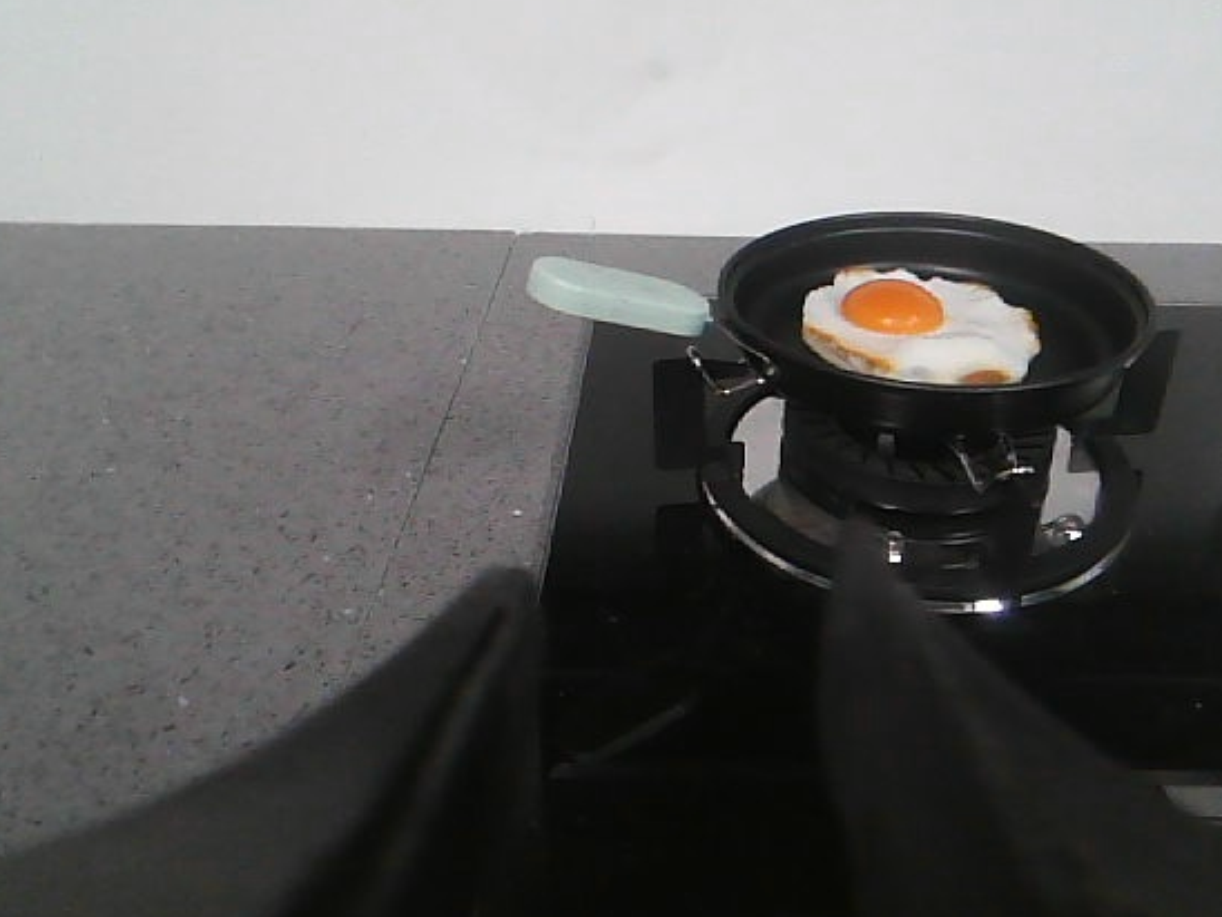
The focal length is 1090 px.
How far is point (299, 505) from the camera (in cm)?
45.1
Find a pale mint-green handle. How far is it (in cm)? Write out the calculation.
Pixel: (580, 288)
Edges: (530, 278), (709, 316)
Size in the image = sqrt((709 - 530)^2 + (316 - 278)^2) = 183 px
True size: about 6.3 cm
Distance from the camera = focal length * true size / size in the image = 1090 * 6.3 / 183 = 37.5 cm
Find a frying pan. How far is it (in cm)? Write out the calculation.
Pixel: (1087, 300)
Edges: (638, 325), (1151, 325)
Size in the image = 1151 - 638 = 513 px
True size: about 19.3 cm
Distance from the camera = focal length * true size / size in the image = 1090 * 19.3 / 513 = 41.0 cm
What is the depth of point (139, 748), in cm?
34.2
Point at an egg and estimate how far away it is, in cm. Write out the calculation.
Pixel: (893, 324)
Edges: (802, 310), (1041, 344)
Size in the image = sqrt((1041 - 802)^2 + (344 - 310)^2) = 241 px
True size: about 9.4 cm
Distance from the camera = focal length * true size / size in the image = 1090 * 9.4 / 241 = 42.5 cm
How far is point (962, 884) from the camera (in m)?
0.083
